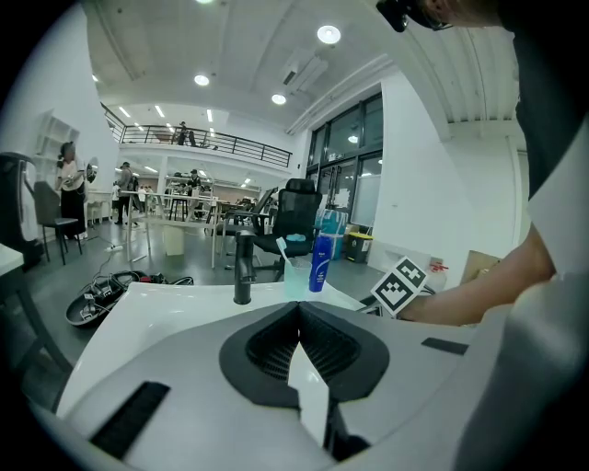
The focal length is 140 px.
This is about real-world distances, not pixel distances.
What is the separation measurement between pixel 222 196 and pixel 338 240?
6338mm

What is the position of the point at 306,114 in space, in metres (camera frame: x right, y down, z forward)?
(0.372, -4.348, 4.082)

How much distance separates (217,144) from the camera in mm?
4502

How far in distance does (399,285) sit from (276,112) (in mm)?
6683

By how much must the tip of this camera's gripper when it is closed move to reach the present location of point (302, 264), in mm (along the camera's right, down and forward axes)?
(11, 31, 279)

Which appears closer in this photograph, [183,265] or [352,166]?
[183,265]

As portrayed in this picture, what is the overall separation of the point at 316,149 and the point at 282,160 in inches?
62.26

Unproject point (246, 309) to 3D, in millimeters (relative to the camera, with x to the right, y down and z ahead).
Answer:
(-113, 171, 284)

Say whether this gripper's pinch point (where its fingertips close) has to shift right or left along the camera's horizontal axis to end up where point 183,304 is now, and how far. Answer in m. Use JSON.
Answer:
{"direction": "left", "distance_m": 0.253}

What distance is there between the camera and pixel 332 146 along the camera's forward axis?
4.147 meters

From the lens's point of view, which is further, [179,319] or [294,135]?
[294,135]

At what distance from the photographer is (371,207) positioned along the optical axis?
2.930 metres

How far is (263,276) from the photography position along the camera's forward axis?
4.402 feet

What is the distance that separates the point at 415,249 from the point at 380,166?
204.0 centimetres

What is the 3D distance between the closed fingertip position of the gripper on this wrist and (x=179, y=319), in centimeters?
27.6

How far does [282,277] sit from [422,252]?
2098mm

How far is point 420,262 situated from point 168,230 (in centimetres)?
345.8

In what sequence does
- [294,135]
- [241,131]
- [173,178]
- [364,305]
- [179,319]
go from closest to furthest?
[179,319]
[364,305]
[173,178]
[241,131]
[294,135]

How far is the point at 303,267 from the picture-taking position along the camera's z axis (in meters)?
0.375

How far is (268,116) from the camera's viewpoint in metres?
4.697

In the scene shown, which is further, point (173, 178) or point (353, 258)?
point (173, 178)

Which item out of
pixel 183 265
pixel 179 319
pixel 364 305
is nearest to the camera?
pixel 179 319

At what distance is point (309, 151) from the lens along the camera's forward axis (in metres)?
5.029

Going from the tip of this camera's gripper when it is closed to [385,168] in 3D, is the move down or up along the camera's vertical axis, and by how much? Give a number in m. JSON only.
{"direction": "up", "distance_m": 1.331}

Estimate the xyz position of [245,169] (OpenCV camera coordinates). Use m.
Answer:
(-1.949, -2.524, 4.919)

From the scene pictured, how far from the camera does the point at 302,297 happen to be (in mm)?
380

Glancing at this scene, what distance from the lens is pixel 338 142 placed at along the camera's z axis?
3926 millimetres
